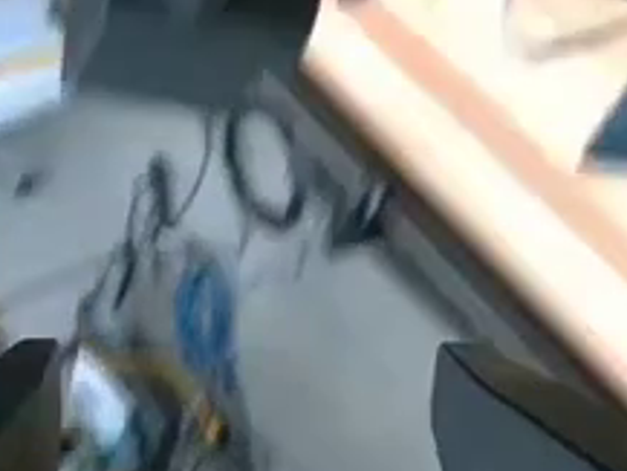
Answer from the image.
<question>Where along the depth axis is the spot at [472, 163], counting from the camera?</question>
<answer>0.56 meters</answer>
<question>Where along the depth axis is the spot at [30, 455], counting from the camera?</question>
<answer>0.08 meters</answer>
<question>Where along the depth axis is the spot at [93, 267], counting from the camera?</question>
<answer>3.33 meters</answer>
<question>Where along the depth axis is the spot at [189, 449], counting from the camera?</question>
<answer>3.12 meters</answer>
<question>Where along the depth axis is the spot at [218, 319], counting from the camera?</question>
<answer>2.74 meters</answer>
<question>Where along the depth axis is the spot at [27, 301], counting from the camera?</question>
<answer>4.03 meters</answer>
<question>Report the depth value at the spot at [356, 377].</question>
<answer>2.30 meters</answer>
